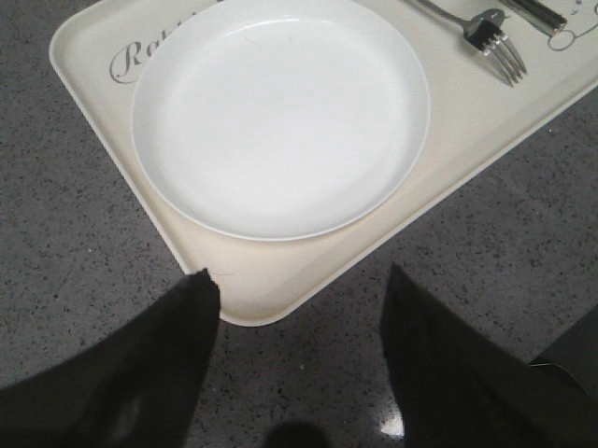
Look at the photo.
[INFO] depth reading for the spot at (92, 100): 31.6 centimeters
[INFO] the spot at (539, 430) camera range: 6.1 centimeters
[INFO] straight-line distance the spot at (92, 100) to the spot at (569, 96): 31.5 centimeters
[INFO] the spot at (569, 96) camera range: 29.6 centimeters
[INFO] the spot at (208, 343) distance from lens: 11.5 centimeters
